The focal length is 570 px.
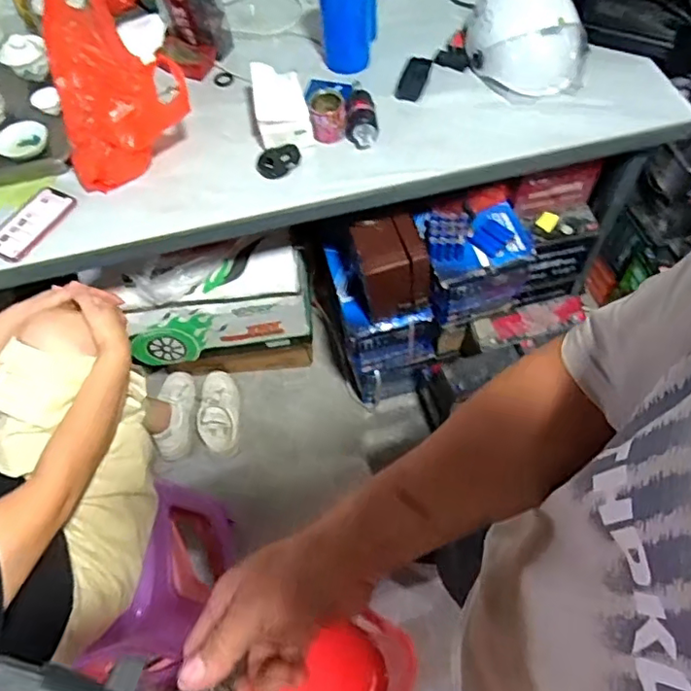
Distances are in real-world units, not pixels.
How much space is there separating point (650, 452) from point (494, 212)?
3.251ft

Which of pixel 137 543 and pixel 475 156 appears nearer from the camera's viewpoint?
pixel 137 543

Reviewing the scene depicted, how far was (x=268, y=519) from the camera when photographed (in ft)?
4.88

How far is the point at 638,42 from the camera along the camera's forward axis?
43.73 inches

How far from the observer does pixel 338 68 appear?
1149 mm

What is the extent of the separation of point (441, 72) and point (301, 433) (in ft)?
3.17

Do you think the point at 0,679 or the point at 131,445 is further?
the point at 131,445

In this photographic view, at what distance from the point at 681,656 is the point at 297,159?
0.93 metres

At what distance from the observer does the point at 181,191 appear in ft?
3.30

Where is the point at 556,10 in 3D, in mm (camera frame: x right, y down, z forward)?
(396, -630, 1013)

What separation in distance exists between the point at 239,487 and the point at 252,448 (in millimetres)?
101

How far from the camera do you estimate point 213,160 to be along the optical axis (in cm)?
104.9

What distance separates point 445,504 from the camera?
416mm

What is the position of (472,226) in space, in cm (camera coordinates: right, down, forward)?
(27.0, -25.3, 118.0)

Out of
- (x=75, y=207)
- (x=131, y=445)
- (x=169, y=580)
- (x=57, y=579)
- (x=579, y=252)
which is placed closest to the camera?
(x=57, y=579)

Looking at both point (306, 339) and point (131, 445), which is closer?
point (131, 445)

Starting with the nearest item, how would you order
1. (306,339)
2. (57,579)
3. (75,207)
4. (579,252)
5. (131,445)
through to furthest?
(57,579)
(131,445)
(75,207)
(579,252)
(306,339)

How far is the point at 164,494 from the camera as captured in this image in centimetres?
117.1

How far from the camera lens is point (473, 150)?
998mm

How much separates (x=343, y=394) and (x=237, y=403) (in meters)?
0.29

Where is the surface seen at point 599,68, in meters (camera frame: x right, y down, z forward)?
(0.521, -0.570, 1.111)

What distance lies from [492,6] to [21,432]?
42.09 inches

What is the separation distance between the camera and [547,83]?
3.517 feet
